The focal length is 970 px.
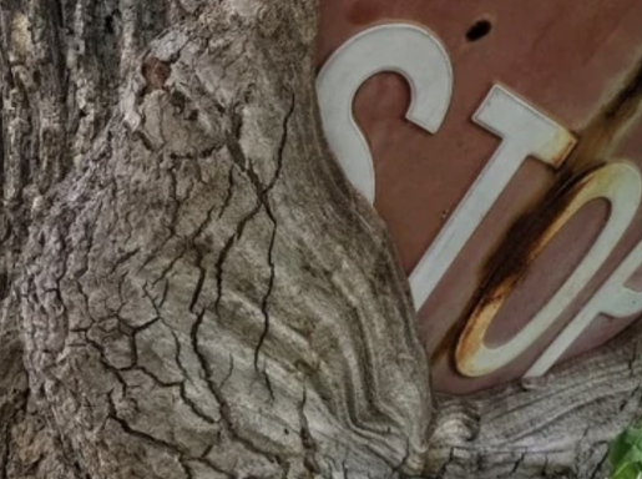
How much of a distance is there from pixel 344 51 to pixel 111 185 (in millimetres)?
129

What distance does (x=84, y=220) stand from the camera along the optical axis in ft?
1.57

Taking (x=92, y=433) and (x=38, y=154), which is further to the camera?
(x=38, y=154)

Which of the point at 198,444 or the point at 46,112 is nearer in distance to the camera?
the point at 198,444

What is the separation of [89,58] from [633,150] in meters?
0.33

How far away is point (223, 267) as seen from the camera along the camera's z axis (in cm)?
46

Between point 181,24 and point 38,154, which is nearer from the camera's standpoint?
point 181,24

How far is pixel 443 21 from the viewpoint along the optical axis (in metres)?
0.46

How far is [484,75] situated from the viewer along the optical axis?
0.49 m

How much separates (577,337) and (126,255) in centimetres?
31

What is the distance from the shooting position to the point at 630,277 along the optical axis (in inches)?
24.3

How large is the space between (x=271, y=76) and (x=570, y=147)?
182 millimetres

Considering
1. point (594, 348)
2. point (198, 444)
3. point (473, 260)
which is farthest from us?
point (594, 348)

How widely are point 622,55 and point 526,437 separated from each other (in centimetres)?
23

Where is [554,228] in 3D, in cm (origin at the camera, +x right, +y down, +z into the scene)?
(14, -1, 56)

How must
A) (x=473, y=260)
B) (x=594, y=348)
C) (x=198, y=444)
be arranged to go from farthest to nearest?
1. (x=594, y=348)
2. (x=473, y=260)
3. (x=198, y=444)

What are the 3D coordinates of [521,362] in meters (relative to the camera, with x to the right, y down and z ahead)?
(0.12, 0.08, 0.60)

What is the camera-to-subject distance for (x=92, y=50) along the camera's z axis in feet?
1.90

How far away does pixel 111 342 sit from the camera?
456 millimetres

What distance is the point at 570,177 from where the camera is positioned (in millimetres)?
547

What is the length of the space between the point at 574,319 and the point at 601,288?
1.0 inches

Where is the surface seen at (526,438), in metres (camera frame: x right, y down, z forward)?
(0.13, 0.12, 0.59)

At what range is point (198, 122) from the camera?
0.46 m
